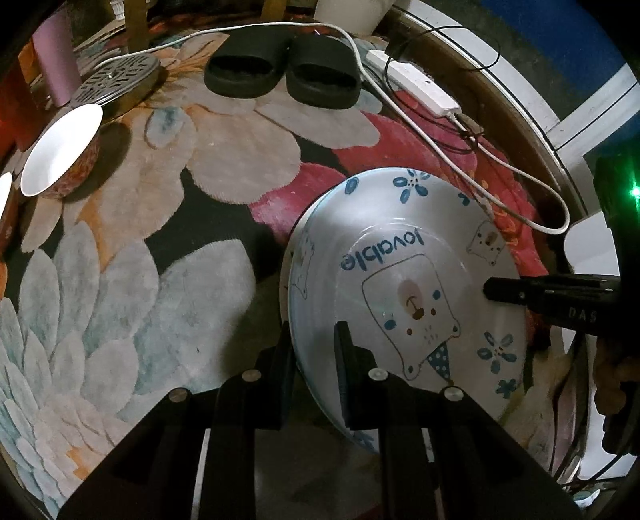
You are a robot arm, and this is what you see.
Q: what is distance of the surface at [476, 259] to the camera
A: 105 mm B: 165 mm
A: B
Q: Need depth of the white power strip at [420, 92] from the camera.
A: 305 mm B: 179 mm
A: A
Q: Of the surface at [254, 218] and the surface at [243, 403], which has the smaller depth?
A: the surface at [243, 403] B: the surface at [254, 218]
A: A
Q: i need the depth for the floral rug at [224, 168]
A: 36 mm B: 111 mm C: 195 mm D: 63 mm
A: C
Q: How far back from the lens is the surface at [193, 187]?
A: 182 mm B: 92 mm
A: A
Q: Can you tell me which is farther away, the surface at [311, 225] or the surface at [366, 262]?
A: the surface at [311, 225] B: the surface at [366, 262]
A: B
